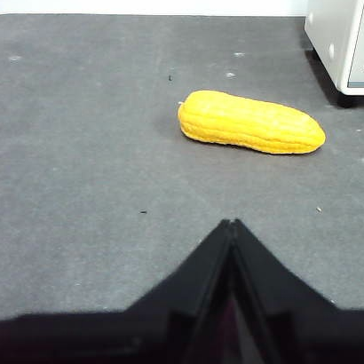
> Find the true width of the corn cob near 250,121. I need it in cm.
4.2 cm.
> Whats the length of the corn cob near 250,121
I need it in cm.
13.7 cm.
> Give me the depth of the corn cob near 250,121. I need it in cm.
35.2 cm.
